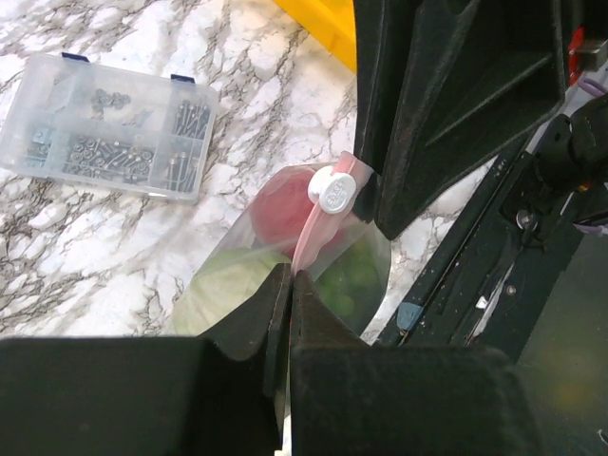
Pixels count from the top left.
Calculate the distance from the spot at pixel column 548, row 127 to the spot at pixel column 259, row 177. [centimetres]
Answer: 41.6
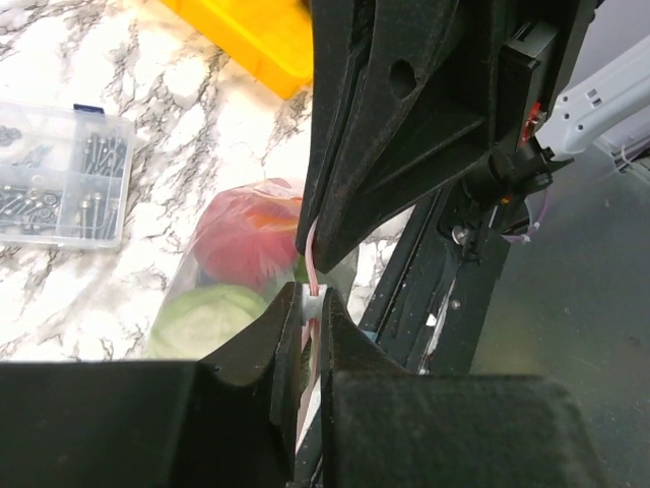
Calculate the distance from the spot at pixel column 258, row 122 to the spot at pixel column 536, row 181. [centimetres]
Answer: 34.2
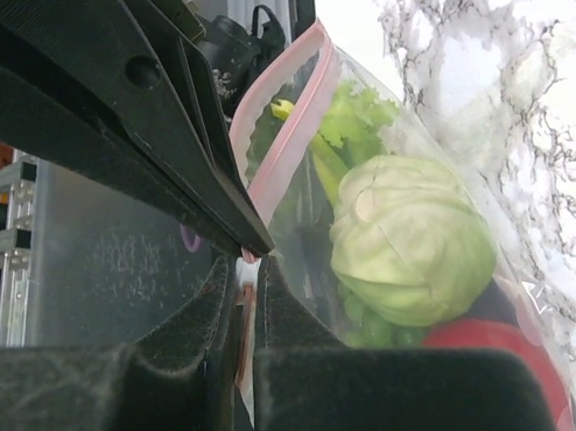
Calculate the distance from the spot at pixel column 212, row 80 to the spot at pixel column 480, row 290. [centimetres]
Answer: 18.1
